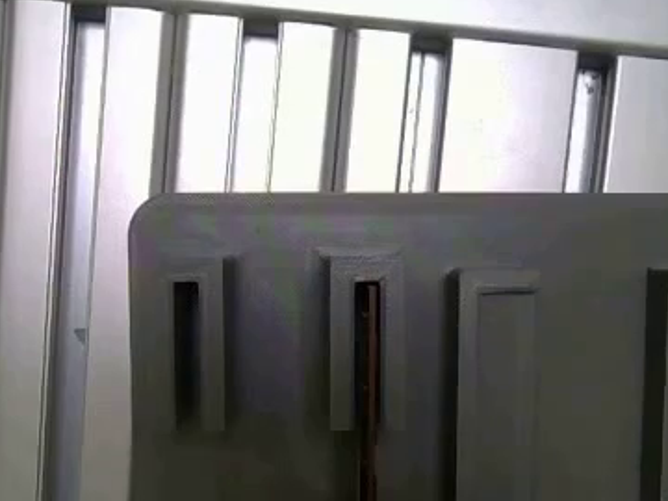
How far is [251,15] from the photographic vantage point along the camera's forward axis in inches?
6.84

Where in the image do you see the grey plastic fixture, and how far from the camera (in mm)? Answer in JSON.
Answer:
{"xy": [268, 494], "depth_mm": 161}

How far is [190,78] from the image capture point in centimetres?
17.2

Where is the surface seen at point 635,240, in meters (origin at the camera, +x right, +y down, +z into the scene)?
(0.068, -0.002, 0.168)

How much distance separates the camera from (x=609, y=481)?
16.7cm

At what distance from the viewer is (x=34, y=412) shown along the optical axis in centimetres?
16.8

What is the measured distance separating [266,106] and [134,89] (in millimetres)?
30

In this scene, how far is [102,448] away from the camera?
0.17 meters

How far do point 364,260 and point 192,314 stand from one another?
0.04 meters

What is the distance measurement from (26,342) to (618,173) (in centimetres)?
14.5

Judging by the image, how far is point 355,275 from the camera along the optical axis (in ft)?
0.50

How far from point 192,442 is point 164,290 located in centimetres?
3.8

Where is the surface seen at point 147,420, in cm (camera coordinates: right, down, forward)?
(-4.2, 3.8, 16.1)

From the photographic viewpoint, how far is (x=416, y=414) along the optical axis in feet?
0.53

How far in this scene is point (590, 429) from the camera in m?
0.17

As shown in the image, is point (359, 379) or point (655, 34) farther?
point (655, 34)
